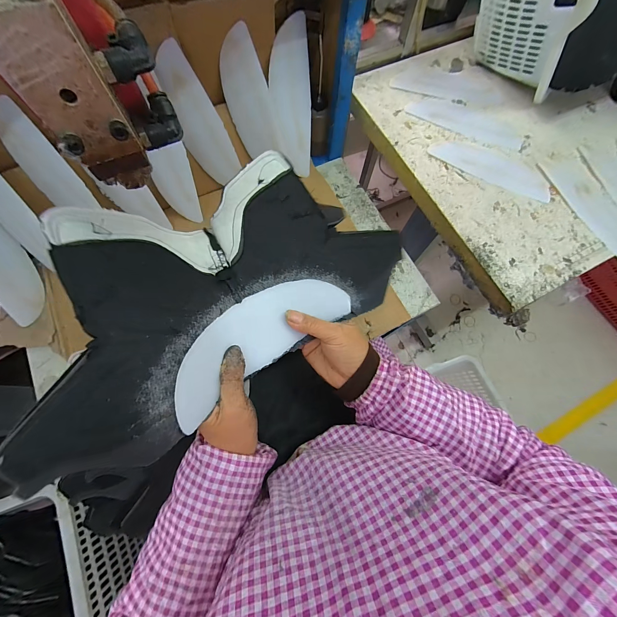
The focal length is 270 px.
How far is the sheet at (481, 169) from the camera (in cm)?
49.4
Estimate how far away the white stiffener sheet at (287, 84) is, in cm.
46.5
